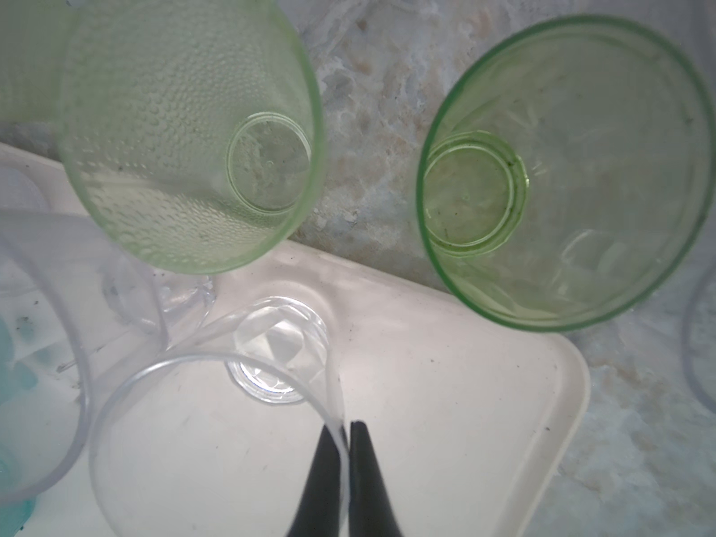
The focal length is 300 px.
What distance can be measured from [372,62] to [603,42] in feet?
0.319

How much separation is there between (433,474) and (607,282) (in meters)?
0.147

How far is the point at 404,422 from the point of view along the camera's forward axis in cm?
17.7

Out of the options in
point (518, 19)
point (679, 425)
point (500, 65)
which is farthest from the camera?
point (679, 425)

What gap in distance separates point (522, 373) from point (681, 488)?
11.9 centimetres

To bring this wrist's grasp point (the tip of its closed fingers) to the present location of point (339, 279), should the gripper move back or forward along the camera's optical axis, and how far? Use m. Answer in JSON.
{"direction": "forward", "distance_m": 0.067}

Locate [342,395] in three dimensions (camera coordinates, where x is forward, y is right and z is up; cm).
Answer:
(17.2, -0.9, -6.8)

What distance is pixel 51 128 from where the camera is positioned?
15.3 cm

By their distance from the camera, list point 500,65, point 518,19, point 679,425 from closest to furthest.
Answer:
1. point 500,65
2. point 518,19
3. point 679,425

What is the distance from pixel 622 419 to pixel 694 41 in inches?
7.02

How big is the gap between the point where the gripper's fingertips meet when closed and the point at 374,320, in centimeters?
7.7

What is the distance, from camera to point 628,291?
0.086 meters

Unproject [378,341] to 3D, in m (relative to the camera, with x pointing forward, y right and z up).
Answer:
(0.168, 0.011, -0.038)

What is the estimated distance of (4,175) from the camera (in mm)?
153

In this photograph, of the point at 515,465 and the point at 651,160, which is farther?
the point at 515,465

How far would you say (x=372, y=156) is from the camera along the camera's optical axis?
15.4 centimetres

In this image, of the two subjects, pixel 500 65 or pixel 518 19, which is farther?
pixel 518 19

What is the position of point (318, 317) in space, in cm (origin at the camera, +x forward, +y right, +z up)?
(16.6, -2.3, -2.6)

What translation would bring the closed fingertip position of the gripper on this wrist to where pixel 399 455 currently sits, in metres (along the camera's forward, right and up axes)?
(0.087, 0.030, -0.055)

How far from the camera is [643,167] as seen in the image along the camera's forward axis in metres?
0.090

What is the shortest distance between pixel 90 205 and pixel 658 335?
0.254 meters

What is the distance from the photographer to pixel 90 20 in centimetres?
7.2

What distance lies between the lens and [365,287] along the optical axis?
16.2 cm

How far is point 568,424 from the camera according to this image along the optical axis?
16.4cm

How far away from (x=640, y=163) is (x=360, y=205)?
4.12 inches

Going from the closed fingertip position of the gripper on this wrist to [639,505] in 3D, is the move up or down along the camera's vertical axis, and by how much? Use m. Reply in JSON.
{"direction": "down", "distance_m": 0.081}
